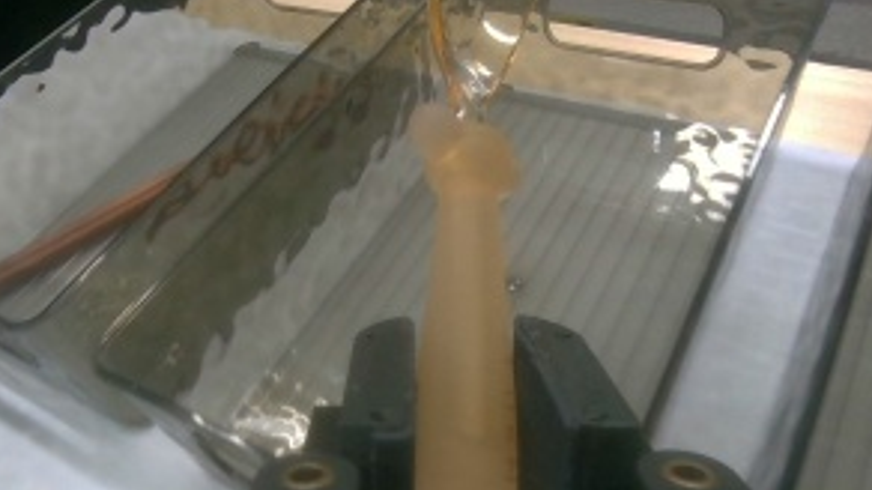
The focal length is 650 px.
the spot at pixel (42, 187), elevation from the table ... 1.7 cm
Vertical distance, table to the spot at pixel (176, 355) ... 5.0 cm
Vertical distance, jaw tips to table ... 12.7 cm
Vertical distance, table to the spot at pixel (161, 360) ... 5.4 cm
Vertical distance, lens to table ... 22.3 cm
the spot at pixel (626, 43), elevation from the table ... 3.5 cm
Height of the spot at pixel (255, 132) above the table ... 6.6 cm
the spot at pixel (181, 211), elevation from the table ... 6.6 cm
